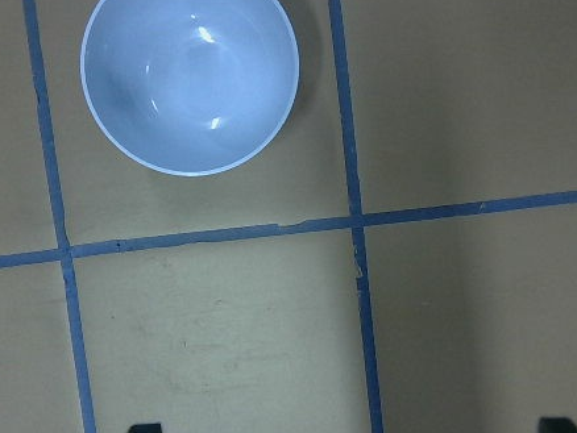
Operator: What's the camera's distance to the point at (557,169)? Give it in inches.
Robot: 19.1
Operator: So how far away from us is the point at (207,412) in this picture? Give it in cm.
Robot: 51.2
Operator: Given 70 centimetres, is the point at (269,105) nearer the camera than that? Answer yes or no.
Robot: Yes
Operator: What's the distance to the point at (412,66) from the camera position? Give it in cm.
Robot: 48.1
